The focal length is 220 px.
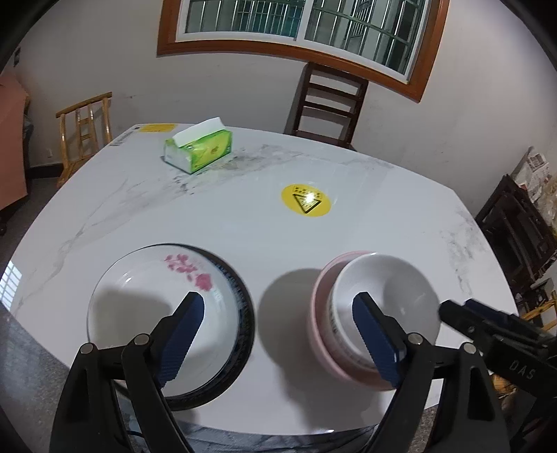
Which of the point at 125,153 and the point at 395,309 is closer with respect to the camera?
the point at 395,309

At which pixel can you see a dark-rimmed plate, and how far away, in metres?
(243, 313), 0.201 metres

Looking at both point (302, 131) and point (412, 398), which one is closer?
point (412, 398)

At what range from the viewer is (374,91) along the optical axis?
919 millimetres

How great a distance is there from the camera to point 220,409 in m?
0.15

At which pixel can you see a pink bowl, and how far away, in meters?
[322,313], 0.171 meters

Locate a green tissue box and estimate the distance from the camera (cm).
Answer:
(198, 148), 38.4 cm

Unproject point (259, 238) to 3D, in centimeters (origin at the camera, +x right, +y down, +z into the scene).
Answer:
(-2.8, 1.7, 31.8)

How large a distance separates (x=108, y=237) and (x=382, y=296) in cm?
39.0

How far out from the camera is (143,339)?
6.4 cm

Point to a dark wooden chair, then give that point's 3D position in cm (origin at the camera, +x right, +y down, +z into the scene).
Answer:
(326,103), at (25.5, -65.8, 99.6)

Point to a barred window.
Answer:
[297, 23]

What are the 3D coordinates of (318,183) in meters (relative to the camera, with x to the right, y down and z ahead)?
(0.086, -0.094, 0.458)

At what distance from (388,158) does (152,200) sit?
130.3cm

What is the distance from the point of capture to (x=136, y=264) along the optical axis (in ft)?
0.70

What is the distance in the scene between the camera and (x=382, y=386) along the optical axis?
119 mm

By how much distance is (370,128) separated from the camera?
1.07 meters

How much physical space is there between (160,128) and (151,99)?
642 millimetres

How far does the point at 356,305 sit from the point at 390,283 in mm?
125

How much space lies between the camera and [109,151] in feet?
1.45

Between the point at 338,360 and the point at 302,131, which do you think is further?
the point at 302,131

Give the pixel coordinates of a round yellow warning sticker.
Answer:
(305, 200)

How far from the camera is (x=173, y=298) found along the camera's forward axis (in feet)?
0.72
